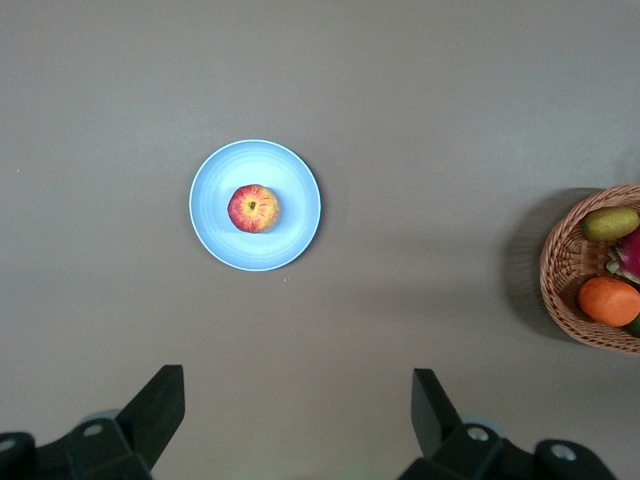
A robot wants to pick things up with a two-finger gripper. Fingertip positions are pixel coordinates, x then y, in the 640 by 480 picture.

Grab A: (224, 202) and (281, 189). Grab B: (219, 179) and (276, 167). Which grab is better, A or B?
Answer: A

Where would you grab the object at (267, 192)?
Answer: [[246, 178], [265, 237]]

